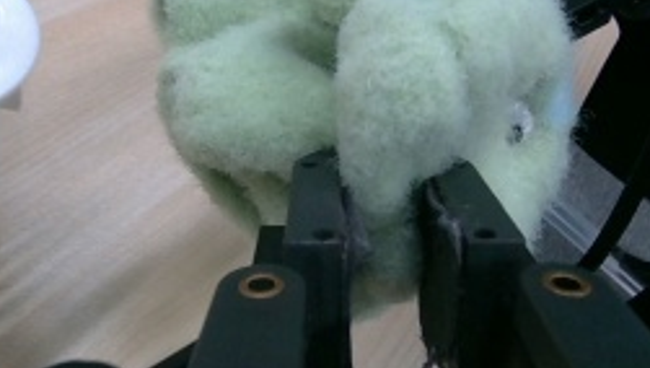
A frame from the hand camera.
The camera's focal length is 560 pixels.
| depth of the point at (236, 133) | 3.5 inches. |
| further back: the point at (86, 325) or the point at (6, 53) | The point at (86, 325). |
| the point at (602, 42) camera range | 15.2 inches. |
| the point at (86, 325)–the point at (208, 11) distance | 4.0 inches. |
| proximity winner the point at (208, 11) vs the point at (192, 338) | The point at (208, 11). |
